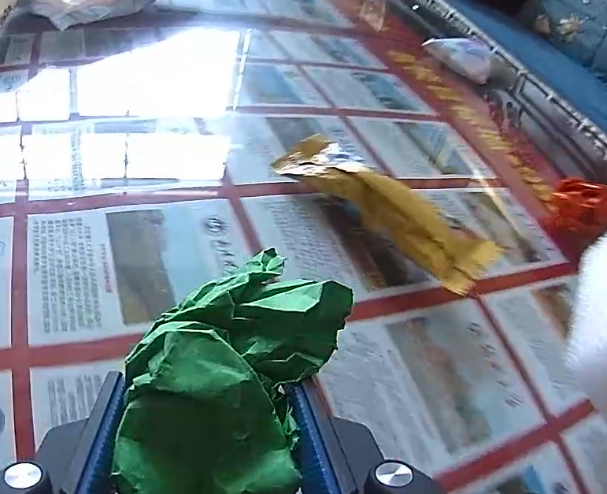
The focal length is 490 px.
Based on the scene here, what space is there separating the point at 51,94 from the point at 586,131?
965 millimetres

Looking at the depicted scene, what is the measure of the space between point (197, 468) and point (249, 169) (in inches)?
7.46

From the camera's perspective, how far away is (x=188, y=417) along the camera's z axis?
0.095 m

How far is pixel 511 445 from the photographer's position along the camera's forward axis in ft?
0.584

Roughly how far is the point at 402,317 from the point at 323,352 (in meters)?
0.100

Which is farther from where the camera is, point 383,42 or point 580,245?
point 383,42

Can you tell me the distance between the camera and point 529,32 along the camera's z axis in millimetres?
1339

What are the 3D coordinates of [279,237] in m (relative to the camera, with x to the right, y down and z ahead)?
(-0.011, -0.004, 0.227)

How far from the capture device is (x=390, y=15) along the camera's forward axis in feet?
2.015

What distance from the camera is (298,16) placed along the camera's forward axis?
498 mm

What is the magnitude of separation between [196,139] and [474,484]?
22.4cm

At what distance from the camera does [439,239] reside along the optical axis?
0.212 m

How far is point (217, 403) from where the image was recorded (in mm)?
96

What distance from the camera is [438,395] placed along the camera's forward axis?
187 millimetres

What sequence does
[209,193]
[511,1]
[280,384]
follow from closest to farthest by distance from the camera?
[280,384] < [209,193] < [511,1]

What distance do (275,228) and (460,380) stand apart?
0.110 metres

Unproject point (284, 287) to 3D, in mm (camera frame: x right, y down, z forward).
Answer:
(-5, 10, 124)

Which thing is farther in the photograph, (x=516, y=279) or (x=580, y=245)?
(x=580, y=245)

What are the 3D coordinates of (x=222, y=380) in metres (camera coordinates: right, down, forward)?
(-0.016, 0.028, 0.098)

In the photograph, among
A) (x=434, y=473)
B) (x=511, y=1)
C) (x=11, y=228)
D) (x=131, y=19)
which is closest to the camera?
(x=434, y=473)

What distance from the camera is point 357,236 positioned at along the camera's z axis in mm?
243

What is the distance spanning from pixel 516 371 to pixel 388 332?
69 millimetres

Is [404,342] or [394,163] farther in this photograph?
[394,163]
